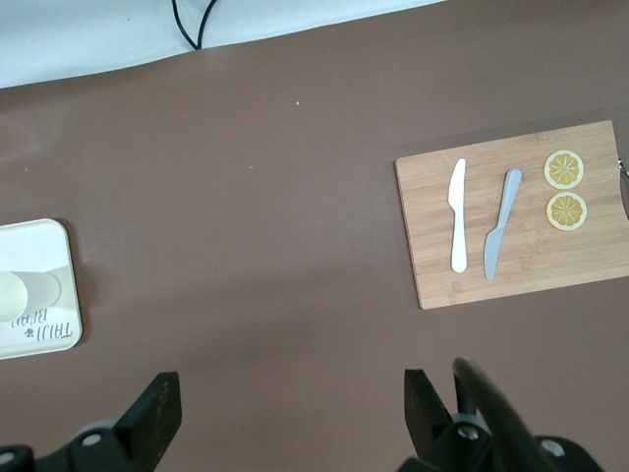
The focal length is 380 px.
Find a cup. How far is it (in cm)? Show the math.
Pixel: (27, 292)
Endpoints: (30, 272), (30, 312)
Size in pixels = 312 - 272 = 40 px
Physical size ≈ 6.3 cm
Distance = focal length * physical size / size in pixels = 380 * 6.3 / 40 = 59.9 cm
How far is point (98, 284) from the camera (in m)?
0.63
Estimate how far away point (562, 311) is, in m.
0.59
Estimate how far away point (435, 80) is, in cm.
59.7
